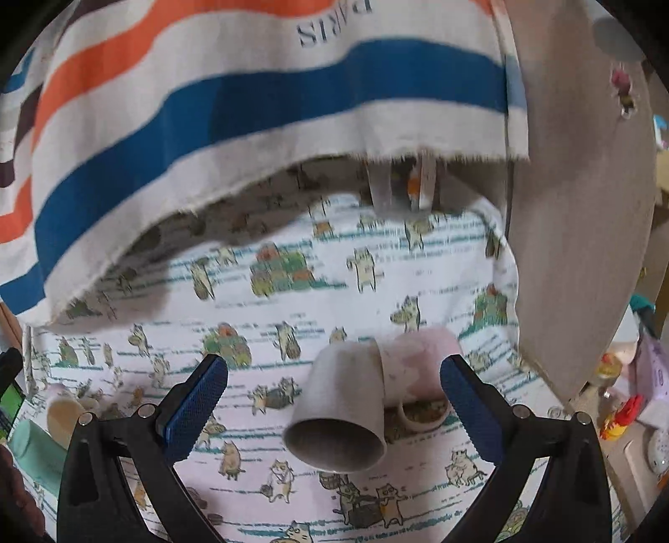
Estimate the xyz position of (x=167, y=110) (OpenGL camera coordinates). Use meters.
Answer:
(-0.144, 0.148, -0.149)

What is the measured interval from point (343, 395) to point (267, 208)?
0.28m

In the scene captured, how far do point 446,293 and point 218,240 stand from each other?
296 millimetres

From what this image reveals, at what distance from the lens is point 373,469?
0.18 metres

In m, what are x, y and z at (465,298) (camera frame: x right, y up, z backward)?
(0.178, -0.023, -0.317)

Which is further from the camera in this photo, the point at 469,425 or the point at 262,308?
the point at 262,308

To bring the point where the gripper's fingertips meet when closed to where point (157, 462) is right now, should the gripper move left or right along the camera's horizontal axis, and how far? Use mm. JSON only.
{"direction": "left", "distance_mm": 47}

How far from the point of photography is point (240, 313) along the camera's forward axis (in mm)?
306

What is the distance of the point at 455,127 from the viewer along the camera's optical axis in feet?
0.59

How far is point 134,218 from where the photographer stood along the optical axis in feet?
0.68

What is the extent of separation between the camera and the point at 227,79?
0.15 meters

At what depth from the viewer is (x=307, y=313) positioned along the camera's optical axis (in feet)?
1.01

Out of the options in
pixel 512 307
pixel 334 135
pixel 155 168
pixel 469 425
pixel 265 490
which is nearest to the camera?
pixel 469 425

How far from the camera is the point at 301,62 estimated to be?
0.665 ft

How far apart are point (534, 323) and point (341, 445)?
27.7cm

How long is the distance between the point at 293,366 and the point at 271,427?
0.09 meters

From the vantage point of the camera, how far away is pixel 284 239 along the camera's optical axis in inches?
11.01

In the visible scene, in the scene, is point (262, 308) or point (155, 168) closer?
point (155, 168)

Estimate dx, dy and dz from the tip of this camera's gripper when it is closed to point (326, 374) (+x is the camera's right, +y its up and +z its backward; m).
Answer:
(-0.007, -0.041, -0.075)

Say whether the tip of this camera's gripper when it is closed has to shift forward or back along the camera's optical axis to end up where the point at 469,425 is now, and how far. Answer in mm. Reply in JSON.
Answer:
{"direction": "back", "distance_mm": 56}

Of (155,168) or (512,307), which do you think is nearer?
(155,168)

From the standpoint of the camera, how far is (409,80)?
6.29 inches

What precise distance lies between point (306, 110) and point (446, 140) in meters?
0.15

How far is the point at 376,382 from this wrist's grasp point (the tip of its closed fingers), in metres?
0.10

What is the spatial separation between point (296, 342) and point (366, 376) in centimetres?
13.7

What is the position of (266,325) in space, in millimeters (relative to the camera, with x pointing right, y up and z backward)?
(-86, -55, -314)

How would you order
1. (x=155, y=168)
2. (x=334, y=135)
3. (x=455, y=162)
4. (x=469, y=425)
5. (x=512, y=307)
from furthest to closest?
1. (x=455, y=162)
2. (x=512, y=307)
3. (x=334, y=135)
4. (x=155, y=168)
5. (x=469, y=425)
